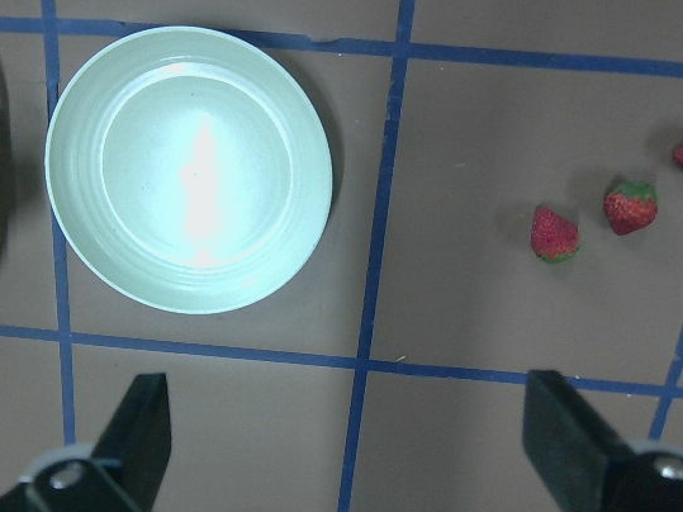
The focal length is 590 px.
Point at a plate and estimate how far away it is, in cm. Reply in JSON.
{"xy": [189, 165], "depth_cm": 41.8}
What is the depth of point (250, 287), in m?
0.429
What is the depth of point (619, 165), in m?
0.409
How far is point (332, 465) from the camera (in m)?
0.498
